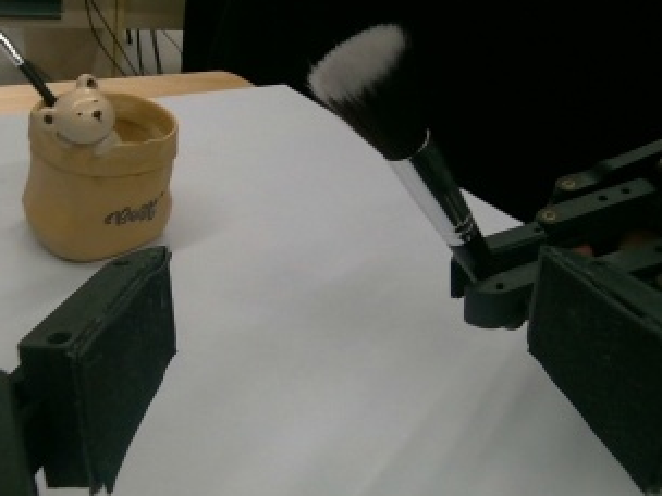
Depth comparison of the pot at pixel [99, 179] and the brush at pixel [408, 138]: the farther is the pot.
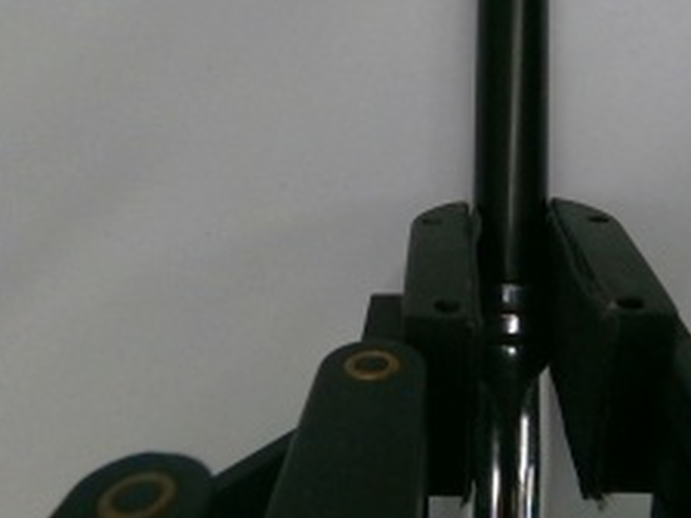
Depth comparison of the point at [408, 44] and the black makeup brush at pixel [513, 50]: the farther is the point at [408, 44].
